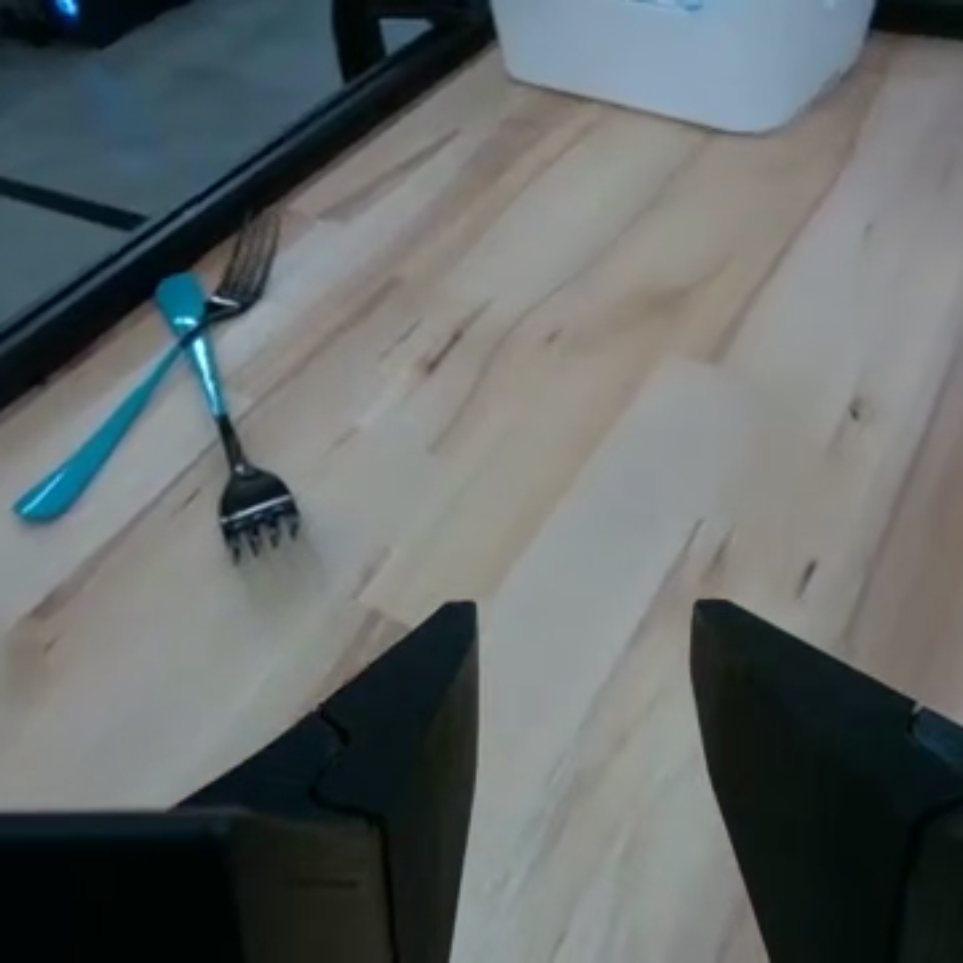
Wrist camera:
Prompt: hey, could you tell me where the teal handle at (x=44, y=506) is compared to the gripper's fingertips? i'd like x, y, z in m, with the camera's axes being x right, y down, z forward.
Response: -0.177, -0.013, 0.202

